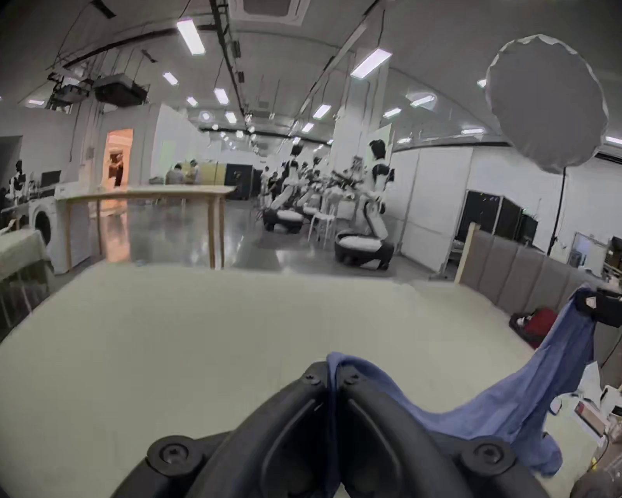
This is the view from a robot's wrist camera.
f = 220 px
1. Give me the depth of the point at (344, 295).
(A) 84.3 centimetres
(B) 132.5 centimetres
A
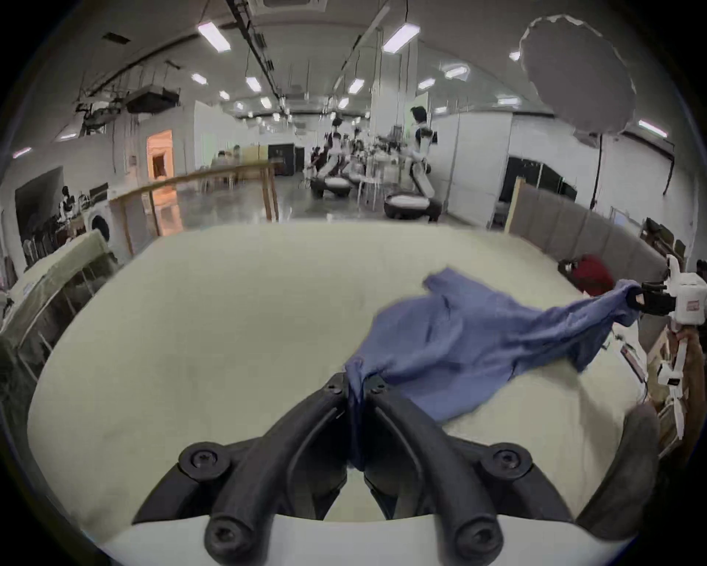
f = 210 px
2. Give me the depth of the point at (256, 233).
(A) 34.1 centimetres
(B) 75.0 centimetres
B
